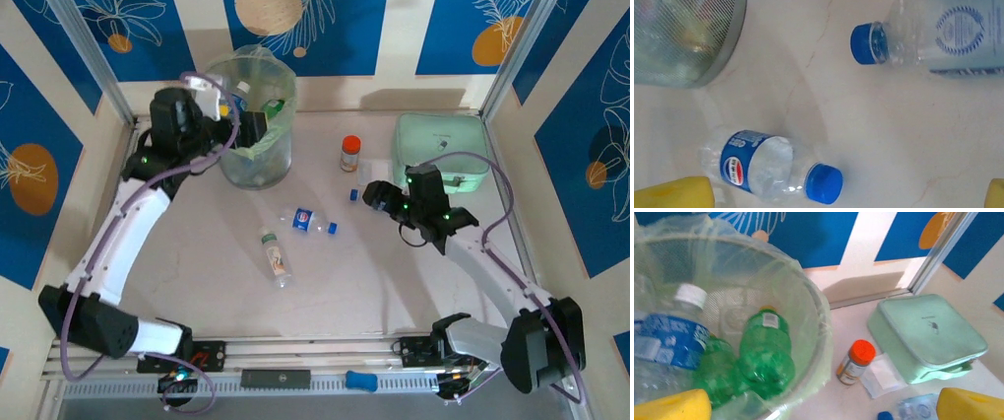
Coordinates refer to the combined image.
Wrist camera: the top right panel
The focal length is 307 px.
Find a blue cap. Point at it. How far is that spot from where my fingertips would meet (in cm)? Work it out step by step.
Where the fingertips would meet: at (849, 192), depth ~ 9.4 cm
Blue cap: at (863, 44), depth ~ 22.9 cm
Forward = object depth - fingertip depth = 22.9 - 9.4 = 13.5 cm
Right of the fingertips ~ 1.2 cm
Down from the fingertips ~ -6.2 cm
Distance = sqrt(forward**2 + right**2 + down**2) = sqrt(13.5**2 + 1.2**2 + (-6.2)**2) = 14.9 cm
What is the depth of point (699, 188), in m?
0.087
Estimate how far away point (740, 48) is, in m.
0.389
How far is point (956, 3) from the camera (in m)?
0.178
